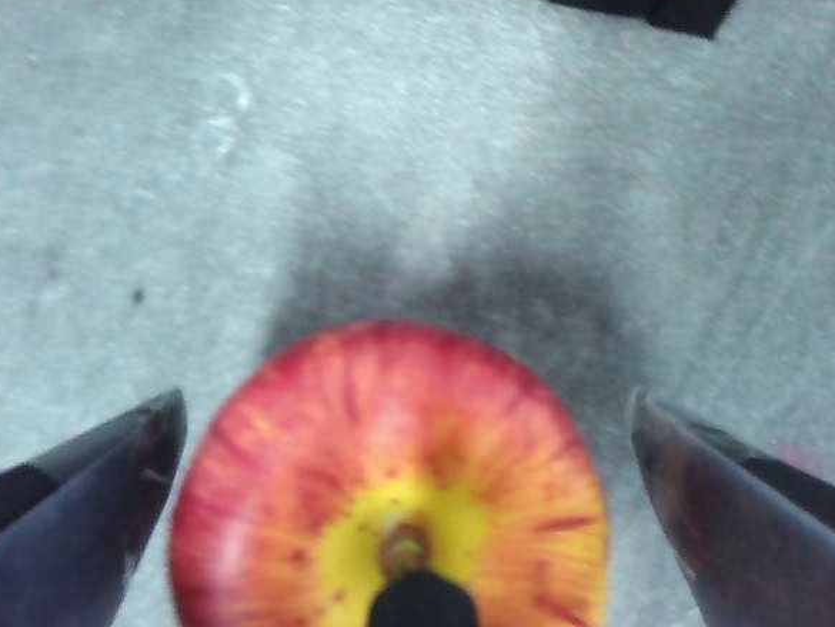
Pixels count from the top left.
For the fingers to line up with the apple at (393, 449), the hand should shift 3 mm to the left.
